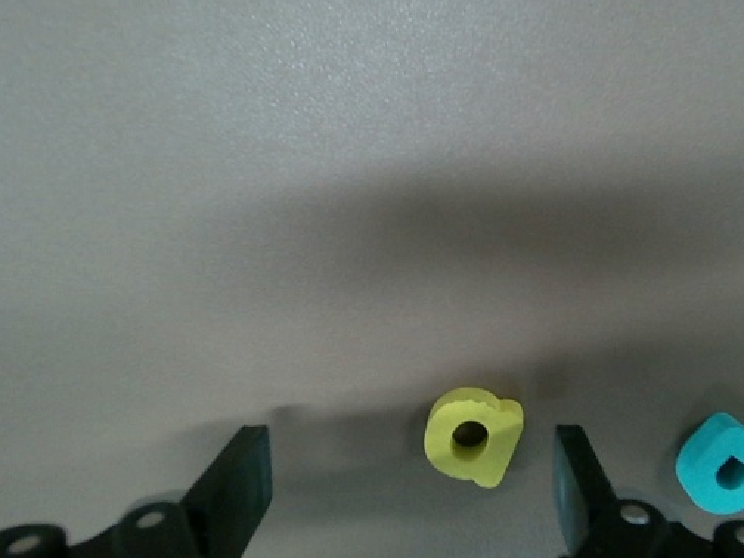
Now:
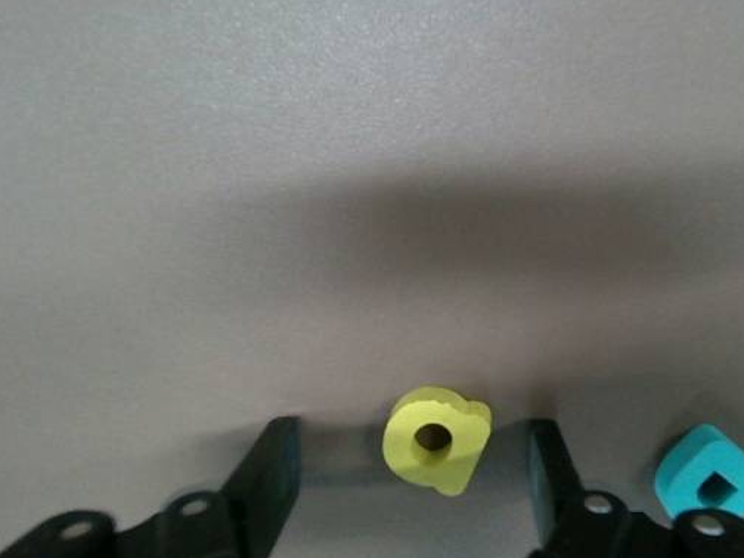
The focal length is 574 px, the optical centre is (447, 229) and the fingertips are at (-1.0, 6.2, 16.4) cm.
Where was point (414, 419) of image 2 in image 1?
[452, 418]
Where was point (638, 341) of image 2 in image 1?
[653, 336]
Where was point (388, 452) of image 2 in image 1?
[429, 449]
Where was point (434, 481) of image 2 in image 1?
[473, 475]
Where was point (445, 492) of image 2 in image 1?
[483, 484]
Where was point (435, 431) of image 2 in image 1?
[472, 427]
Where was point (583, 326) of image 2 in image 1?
[600, 322]
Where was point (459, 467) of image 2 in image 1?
[496, 460]
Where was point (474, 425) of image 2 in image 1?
[508, 421]
